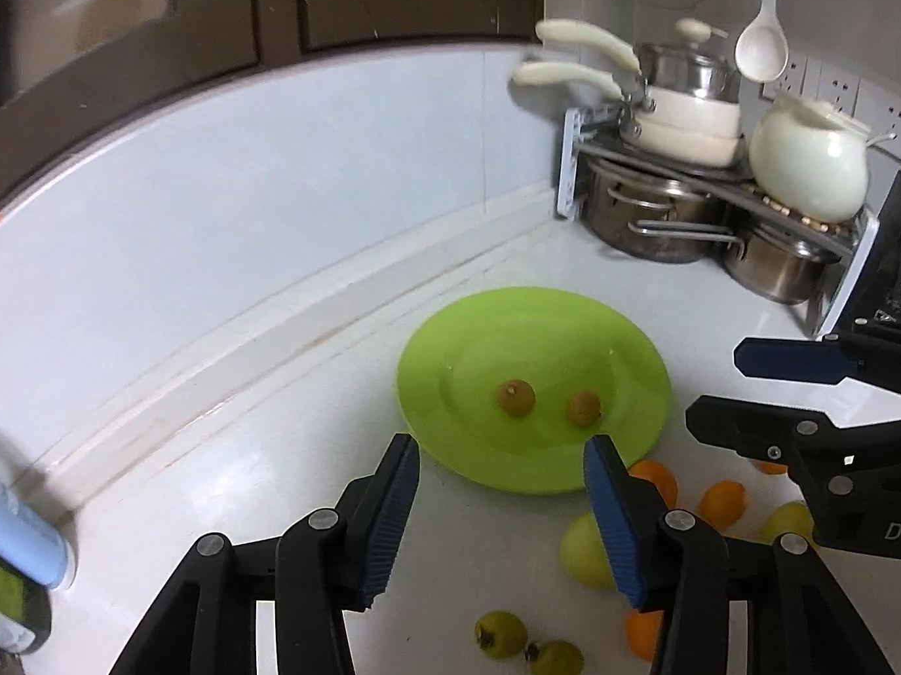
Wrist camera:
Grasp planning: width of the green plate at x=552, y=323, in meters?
0.22 meters
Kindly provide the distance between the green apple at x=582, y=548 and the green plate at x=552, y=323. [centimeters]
23 centimeters
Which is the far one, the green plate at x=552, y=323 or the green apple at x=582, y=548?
The green plate
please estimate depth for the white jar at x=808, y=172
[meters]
0.30 meters
